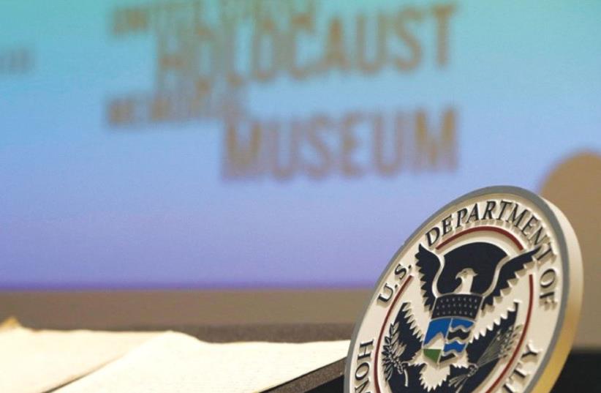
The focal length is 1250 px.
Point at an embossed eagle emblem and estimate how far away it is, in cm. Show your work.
Pixel: (455, 320)
Edge pixels: (405, 391), (503, 252)
Size in the image = √((503 - 405)² + (391 - 252)²) = 170 px
Physical size ≈ 16.0 cm
Distance = focal length · physical size / size in the image = 1250 · 16.0 / 170 = 117.6 cm
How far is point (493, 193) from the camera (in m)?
1.210
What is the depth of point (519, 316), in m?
1.122
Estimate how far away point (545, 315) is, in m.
1.100
